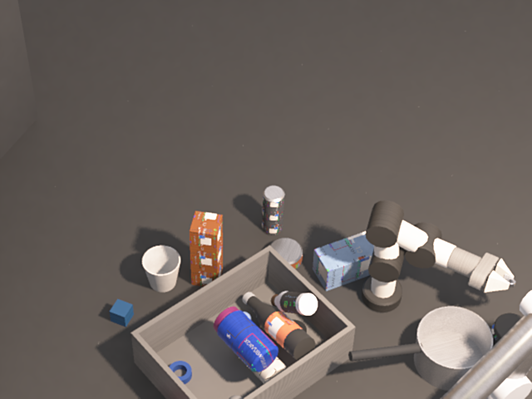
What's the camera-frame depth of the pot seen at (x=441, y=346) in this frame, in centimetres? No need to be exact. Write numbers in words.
two hundred eighty-one centimetres
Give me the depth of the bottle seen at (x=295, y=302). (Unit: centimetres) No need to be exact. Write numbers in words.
two hundred sixty-nine centimetres
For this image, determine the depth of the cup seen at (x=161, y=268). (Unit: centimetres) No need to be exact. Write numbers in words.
two hundred ninety-three centimetres
